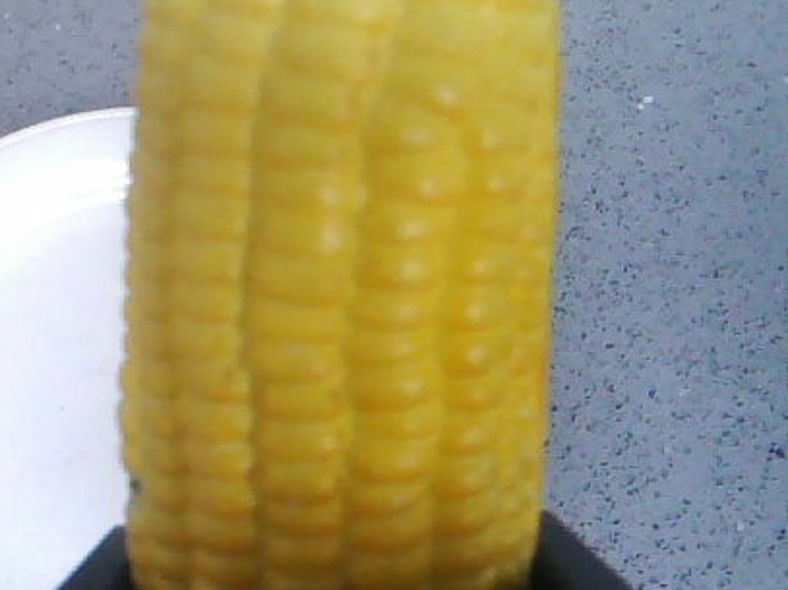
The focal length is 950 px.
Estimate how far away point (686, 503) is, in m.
0.308
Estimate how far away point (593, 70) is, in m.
0.367
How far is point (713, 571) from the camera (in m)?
0.301
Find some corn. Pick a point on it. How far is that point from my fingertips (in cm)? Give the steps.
Where the fingertips would meet: at (330, 581), depth ~ 12.0 cm
Corn: at (343, 204), depth ~ 8.6 cm
Ahead = object depth - fingertip depth = 8.6 - 12.0 = -3.4 cm
Right of the fingertips ~ 0.1 cm
Down from the fingertips ~ -4.3 cm
Total distance = sqrt(ahead**2 + right**2 + down**2) = sqrt((-3.4)**2 + 0.1**2 + (-4.3)**2) = 5.5 cm
